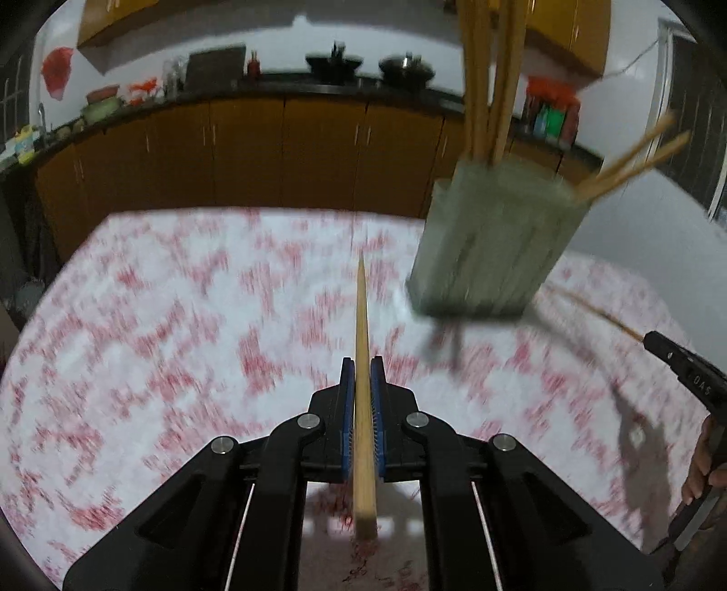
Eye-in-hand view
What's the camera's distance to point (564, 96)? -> 118.7 centimetres
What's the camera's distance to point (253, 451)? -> 6.7 centimetres
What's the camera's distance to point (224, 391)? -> 17.2 centimetres
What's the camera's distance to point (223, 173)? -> 123.8 centimetres
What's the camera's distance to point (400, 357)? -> 21.8 centimetres
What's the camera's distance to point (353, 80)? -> 117.6 centimetres
